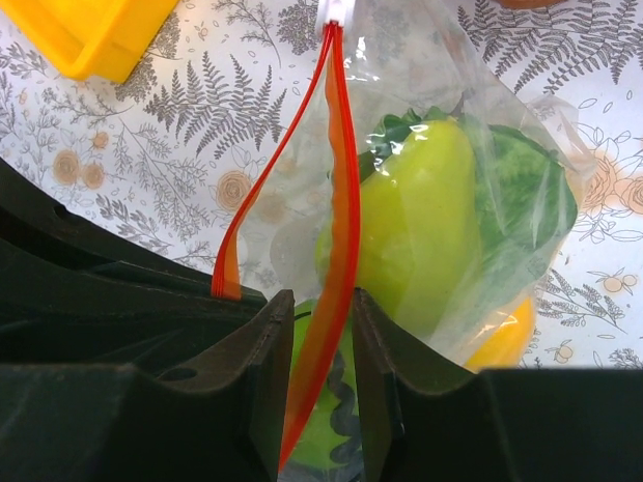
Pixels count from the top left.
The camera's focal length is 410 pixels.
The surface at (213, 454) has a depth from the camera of 2.2 in.
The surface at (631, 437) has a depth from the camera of 1.2 in.
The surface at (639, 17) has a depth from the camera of 11.2 in.
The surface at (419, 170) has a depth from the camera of 6.3 in.
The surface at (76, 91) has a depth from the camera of 17.6 in.
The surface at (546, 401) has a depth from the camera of 1.3 in.
